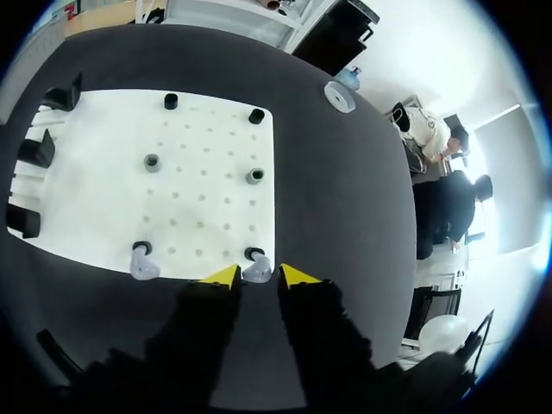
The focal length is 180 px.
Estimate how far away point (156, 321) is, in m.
0.097
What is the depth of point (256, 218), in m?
0.144
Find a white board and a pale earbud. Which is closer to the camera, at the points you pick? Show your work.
White board: at (208, 208), depth ≈ 13.0 cm
Pale earbud: at (256, 272), depth ≈ 10.1 cm
Compare the depths: 10.1 < 13.0
Closer to the camera: pale earbud
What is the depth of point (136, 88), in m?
0.124
